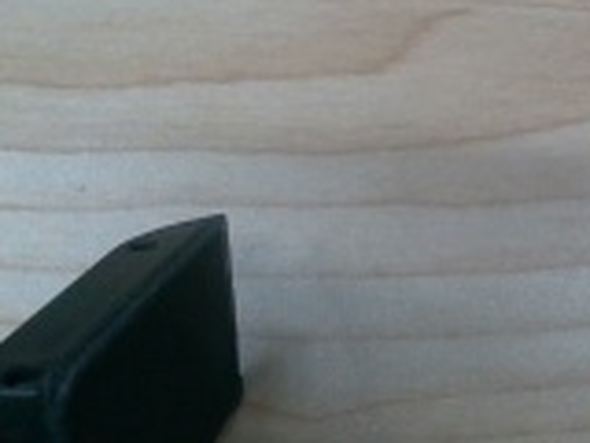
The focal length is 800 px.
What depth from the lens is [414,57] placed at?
0.128 m

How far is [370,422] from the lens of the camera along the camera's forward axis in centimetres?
10.4

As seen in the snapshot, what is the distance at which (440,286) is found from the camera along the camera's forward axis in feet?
0.361

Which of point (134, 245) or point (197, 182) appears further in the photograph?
point (197, 182)

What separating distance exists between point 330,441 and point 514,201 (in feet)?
0.138

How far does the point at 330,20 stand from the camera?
134 mm

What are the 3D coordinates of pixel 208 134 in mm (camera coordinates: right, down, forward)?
(-12, -13, 128)

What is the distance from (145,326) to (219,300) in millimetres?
16

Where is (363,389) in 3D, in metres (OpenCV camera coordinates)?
(0.009, 0.022, 0.106)

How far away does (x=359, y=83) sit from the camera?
0.127m

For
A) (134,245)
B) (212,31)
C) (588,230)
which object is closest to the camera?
(134,245)

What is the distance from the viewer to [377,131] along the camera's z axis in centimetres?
12.3

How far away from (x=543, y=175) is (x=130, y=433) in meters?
0.069

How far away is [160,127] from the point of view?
0.131 m

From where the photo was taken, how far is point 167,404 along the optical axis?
79 millimetres

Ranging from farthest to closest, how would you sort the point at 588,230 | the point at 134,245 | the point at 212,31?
the point at 212,31 > the point at 588,230 > the point at 134,245

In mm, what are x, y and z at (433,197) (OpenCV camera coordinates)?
(20, -4, 116)

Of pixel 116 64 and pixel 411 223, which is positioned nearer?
pixel 411 223

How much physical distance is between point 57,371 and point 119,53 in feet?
0.276

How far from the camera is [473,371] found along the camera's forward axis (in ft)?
0.341

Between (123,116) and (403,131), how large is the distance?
0.143 feet

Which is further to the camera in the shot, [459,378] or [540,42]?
[540,42]
